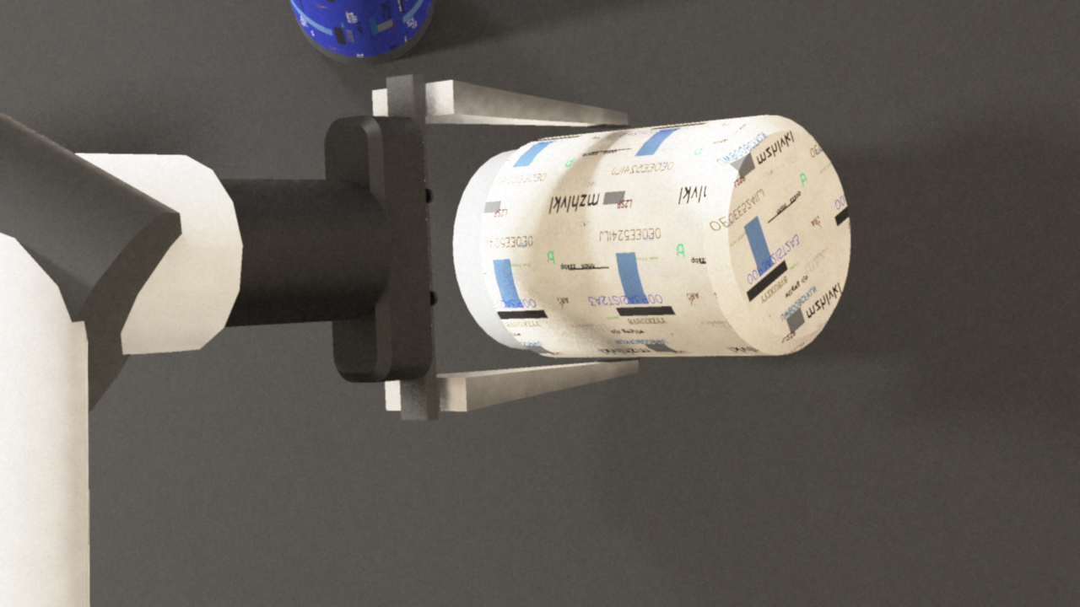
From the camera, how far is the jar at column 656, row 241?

29.9 in

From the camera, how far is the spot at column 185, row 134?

37.4 in

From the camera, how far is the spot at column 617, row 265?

30.5 in

